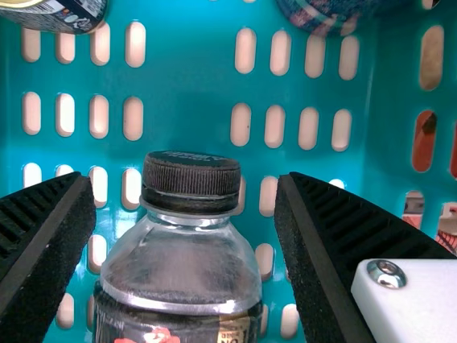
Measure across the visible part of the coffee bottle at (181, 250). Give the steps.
Actual span ≈ 5.8 cm
Edge pixels: (110, 250), (252, 250)
Apparent span = 252 - 110 = 142 px
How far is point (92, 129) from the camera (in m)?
0.17
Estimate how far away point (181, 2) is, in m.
0.16
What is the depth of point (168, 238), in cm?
11.6
